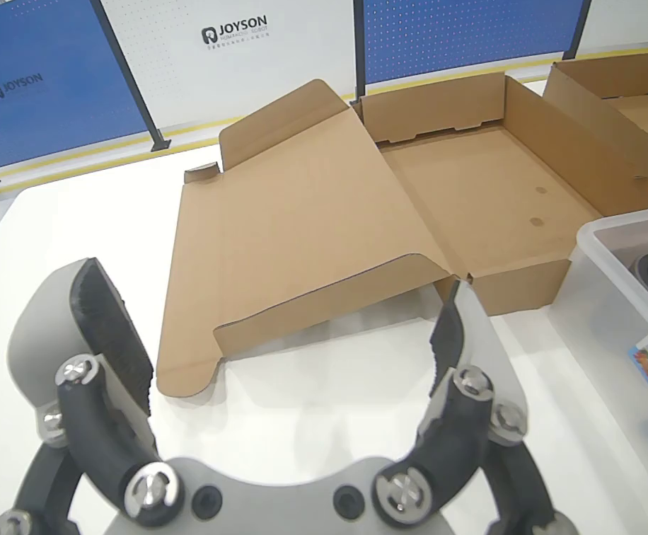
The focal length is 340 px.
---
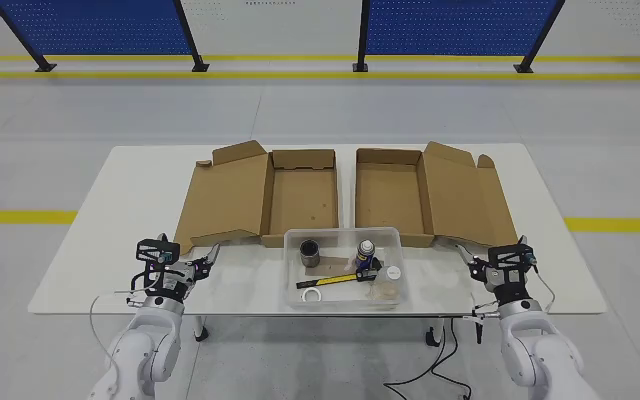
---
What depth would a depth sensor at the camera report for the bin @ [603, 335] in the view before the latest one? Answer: 251 millimeters
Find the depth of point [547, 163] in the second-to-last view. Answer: 448 millimeters
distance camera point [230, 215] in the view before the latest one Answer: 411 millimeters
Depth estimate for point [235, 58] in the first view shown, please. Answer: 2109 millimeters
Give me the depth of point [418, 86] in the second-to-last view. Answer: 468 millimeters
